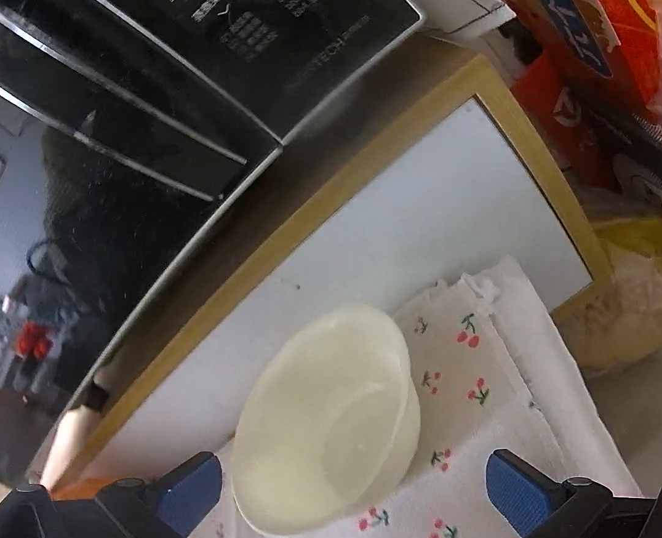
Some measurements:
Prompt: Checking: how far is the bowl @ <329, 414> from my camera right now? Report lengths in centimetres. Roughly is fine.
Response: Approximately 25 centimetres.

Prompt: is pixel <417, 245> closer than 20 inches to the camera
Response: Yes.

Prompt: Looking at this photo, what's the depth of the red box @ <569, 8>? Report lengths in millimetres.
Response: Approximately 291 millimetres.

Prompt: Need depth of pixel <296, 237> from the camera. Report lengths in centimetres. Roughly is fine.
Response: Approximately 26 centimetres.

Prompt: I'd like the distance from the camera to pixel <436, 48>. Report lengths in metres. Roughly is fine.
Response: Approximately 0.23 metres.

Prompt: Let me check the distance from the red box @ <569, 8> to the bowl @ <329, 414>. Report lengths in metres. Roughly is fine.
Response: Approximately 0.36 metres.

